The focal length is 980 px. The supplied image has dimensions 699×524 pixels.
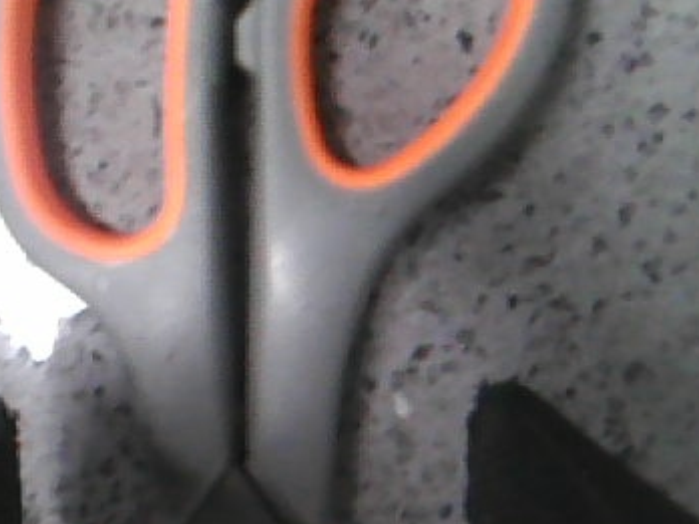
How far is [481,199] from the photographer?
0.140 metres

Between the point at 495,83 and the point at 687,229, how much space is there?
3.6cm

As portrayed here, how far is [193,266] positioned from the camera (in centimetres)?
12.8

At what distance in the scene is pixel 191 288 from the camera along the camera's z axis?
0.128m

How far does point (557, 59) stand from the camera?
0.140m

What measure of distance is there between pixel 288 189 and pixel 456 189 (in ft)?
0.084

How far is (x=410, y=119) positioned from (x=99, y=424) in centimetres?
6.2

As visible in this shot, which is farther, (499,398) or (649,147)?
(649,147)

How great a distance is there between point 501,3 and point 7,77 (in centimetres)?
6.9

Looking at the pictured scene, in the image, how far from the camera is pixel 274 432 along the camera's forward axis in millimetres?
131

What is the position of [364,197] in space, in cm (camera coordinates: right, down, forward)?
(0.2, -0.8, 12.9)

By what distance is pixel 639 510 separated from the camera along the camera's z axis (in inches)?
3.50

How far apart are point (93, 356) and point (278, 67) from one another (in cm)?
4.9

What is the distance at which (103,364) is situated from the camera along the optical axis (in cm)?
13.9

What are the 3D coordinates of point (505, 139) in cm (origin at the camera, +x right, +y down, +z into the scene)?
(2.2, -1.7, 14.0)

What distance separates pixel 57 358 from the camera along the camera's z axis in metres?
0.138

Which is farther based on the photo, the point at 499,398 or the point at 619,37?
the point at 619,37

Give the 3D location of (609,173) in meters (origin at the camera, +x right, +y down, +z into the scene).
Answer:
(0.036, -0.012, 0.142)

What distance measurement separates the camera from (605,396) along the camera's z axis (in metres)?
0.144

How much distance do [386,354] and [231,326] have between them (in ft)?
0.077
